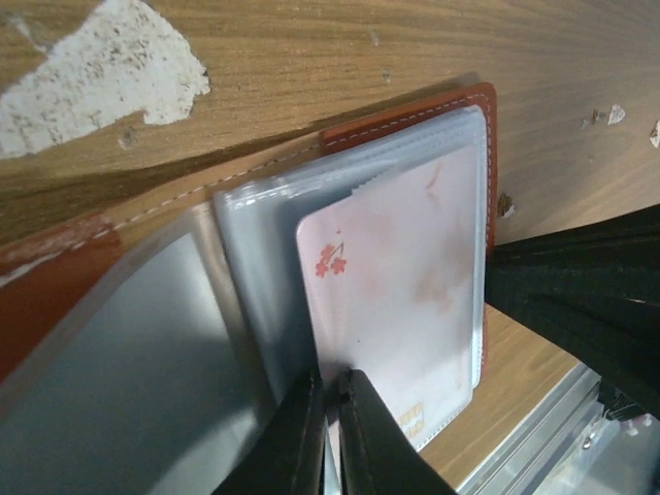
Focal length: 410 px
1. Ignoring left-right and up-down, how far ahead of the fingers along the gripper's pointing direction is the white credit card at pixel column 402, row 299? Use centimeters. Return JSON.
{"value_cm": 1.3}
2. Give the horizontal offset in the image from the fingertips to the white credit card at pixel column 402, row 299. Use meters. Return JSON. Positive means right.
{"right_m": 0.017}
